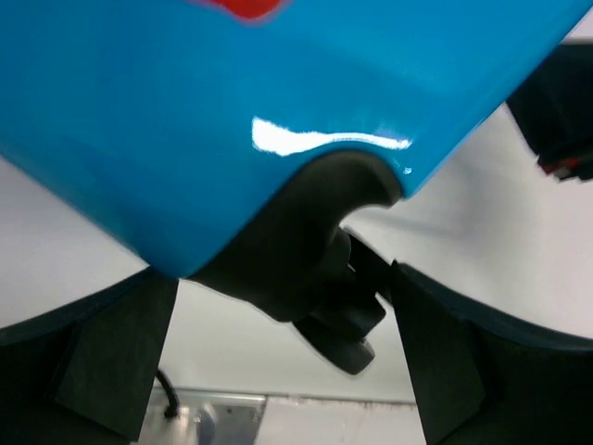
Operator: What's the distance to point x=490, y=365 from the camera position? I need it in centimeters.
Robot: 7.2 centimeters
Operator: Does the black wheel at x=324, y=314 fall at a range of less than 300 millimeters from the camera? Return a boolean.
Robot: True
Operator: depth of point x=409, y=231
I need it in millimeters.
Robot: 386 millimeters
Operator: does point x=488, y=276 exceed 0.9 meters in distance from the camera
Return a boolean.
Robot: False
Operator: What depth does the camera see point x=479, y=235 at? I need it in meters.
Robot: 0.411 meters
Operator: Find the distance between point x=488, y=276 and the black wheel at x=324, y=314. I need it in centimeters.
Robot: 35.8 centimeters
